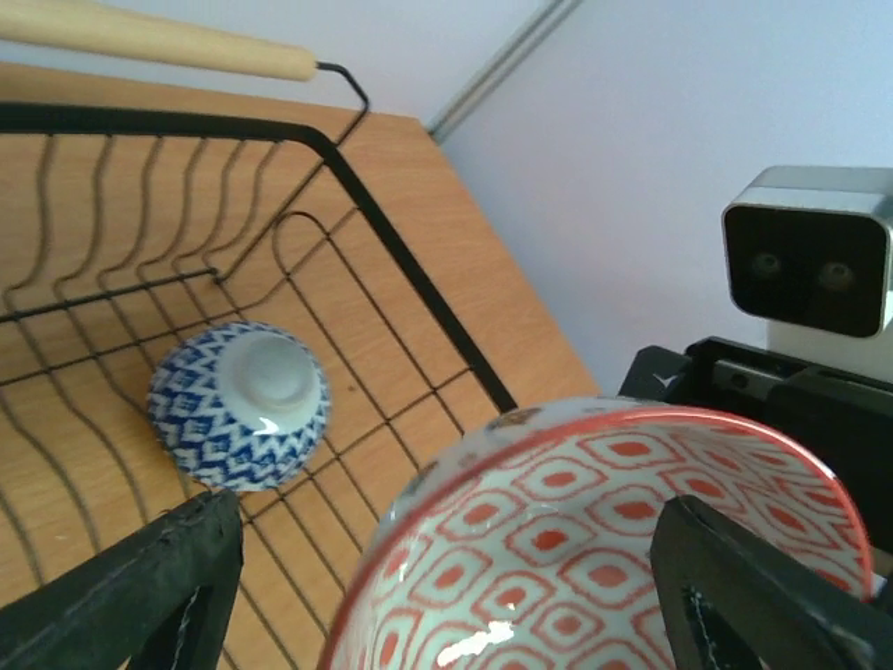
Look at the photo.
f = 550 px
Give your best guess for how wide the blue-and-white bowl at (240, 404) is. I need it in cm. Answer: It's about 10 cm across.
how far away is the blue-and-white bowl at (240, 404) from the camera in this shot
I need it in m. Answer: It's roughly 0.32 m from the lens.
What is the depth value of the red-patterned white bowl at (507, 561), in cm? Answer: That's 15 cm.
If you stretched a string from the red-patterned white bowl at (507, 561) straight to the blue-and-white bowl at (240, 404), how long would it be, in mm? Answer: Around 216 mm, point to point.
